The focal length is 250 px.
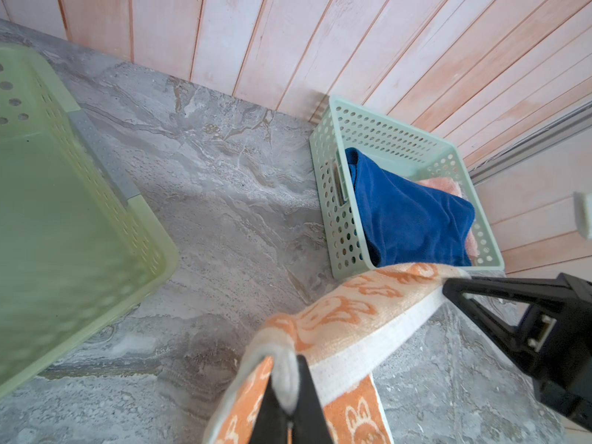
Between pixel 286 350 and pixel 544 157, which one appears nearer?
pixel 286 350

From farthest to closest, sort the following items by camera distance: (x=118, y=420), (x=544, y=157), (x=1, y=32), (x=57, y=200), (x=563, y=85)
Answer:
(x=544, y=157)
(x=563, y=85)
(x=1, y=32)
(x=57, y=200)
(x=118, y=420)

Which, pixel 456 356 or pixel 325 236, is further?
pixel 456 356

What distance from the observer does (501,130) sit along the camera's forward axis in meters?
0.599

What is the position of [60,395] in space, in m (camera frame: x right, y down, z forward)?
(-0.186, 0.128, 0.187)

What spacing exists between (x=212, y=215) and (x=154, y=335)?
0.134 meters

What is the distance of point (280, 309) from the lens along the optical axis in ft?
0.992

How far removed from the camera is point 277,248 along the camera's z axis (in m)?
0.331

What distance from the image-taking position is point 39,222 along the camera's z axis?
0.711ft

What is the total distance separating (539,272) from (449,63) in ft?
1.753

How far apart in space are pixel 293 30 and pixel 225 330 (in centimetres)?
36.0

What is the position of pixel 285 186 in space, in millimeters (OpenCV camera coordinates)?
(-17, -49, 376)

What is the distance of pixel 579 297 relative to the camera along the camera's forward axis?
18.0cm

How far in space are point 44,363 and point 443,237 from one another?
19.26 inches

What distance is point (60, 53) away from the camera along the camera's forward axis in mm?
285

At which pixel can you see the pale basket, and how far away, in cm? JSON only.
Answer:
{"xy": [329, 200], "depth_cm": 36.9}

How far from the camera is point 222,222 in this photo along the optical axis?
306 mm

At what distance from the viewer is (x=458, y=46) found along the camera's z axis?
397mm

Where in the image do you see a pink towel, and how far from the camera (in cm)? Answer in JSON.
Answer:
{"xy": [445, 184], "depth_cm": 49.4}
